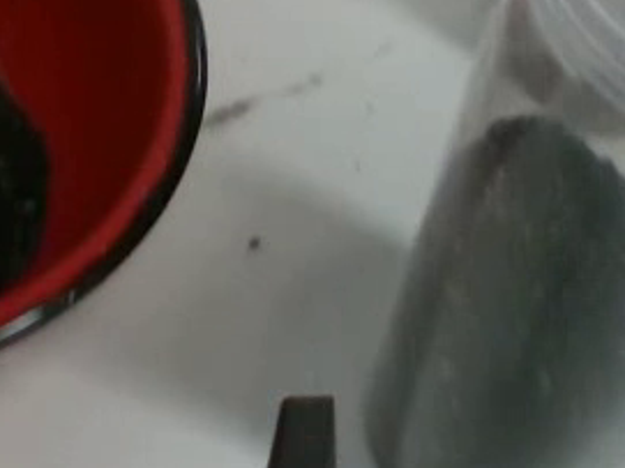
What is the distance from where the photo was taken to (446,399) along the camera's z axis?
0.907 feet

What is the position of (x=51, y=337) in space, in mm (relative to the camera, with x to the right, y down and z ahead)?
(-61, 25, 334)

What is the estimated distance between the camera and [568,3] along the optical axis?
18.0 centimetres

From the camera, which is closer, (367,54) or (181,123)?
(181,123)

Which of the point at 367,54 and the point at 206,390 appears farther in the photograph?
the point at 367,54

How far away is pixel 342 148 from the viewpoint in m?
0.369

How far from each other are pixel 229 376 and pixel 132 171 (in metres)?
0.063

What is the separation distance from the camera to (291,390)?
0.333 m

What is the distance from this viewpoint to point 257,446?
325 mm

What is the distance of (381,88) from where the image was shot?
14.97 inches

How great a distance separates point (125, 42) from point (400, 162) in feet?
0.271

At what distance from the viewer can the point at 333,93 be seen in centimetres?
37.8

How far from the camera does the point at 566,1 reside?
180mm

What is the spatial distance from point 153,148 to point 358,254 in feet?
0.262

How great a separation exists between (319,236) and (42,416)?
82 mm

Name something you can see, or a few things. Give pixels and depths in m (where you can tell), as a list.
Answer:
- red bowl (104,72): 0.335 m
- uncapped clear jar (600,254)

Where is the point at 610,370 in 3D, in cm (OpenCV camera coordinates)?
(5.2, 2.4, 23.9)

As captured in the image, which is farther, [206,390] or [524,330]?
[206,390]
